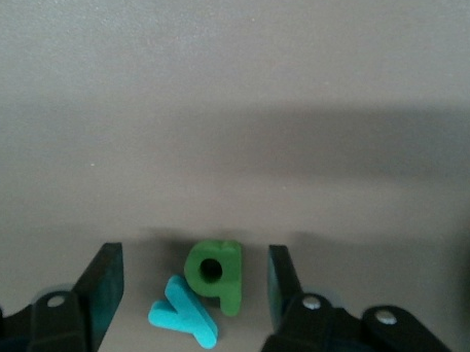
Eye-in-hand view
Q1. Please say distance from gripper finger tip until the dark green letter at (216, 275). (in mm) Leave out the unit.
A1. 20

